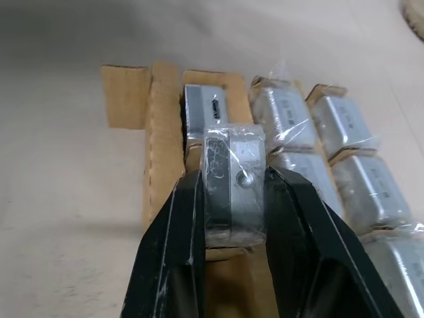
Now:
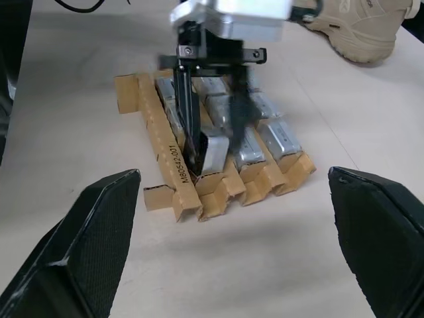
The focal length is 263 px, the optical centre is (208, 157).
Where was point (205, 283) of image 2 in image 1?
out of view
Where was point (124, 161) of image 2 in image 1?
[83, 233]
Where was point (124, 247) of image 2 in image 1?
on the gripper
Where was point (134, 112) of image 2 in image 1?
[134, 129]
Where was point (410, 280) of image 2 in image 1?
on the gripper
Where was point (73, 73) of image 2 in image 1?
[60, 36]
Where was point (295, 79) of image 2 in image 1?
[414, 127]
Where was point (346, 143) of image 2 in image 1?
out of view
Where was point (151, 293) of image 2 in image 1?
out of view
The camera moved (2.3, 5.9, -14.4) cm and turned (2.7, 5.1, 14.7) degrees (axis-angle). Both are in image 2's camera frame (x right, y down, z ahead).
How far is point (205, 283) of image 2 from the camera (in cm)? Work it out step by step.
In image 1: out of view, so can't triangulate
Estimated depth ~ 21.5 cm
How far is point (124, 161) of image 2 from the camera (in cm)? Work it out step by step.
In image 1: (83, 233)
Lens distortion: small
Corrected for the turn = (83, 233) rotated by (-2.7, -5.1, -14.7) degrees = (78, 285)
Disparity in y = 285 - 161 = 124 px
Pixels from centre = 285 - 157 = 128 px
Depth = (focal length * move down - pixels from centre * move ahead) / disparity = (263 * 5.9 - 128 * (-14.4)) / 124 = (1551.7 - (-1843.2)) / 124 = 3394.9 / 124 = 27.4 cm
